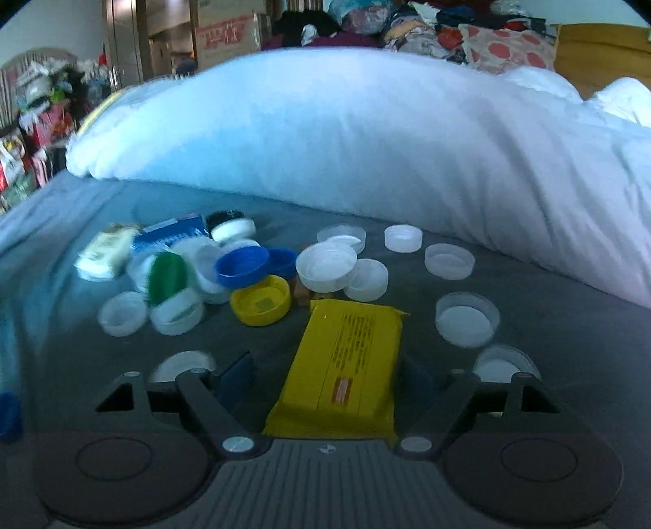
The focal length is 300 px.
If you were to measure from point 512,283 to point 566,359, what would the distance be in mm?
77

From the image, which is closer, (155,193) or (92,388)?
(92,388)

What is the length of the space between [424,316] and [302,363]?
0.273ft

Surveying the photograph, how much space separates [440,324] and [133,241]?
0.825 feet

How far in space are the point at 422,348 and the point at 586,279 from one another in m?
0.173

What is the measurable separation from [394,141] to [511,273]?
15.3 centimetres

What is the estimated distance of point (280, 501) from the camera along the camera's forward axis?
4.3 cm

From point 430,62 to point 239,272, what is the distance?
290 millimetres

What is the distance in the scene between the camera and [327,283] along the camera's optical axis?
183 mm

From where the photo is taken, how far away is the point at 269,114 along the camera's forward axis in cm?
30.2

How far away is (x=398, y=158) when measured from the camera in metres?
0.252

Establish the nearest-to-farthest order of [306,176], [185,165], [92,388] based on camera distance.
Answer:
[92,388] < [306,176] < [185,165]

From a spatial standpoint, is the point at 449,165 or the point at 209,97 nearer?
the point at 449,165

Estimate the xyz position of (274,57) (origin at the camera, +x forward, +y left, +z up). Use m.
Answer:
(0.304, 0.070, 0.294)

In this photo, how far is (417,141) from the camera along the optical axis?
0.241m

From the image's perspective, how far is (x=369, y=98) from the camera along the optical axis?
256 millimetres

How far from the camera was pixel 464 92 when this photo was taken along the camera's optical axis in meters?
0.225

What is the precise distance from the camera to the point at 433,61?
250 millimetres

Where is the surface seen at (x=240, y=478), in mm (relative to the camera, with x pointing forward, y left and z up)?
(47, 17, -36)

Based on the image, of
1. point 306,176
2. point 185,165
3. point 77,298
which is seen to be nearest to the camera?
point 77,298

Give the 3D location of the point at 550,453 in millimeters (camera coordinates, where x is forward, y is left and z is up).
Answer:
(45, -48, -36)

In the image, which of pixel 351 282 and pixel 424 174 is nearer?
pixel 351 282

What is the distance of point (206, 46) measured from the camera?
118.6 cm
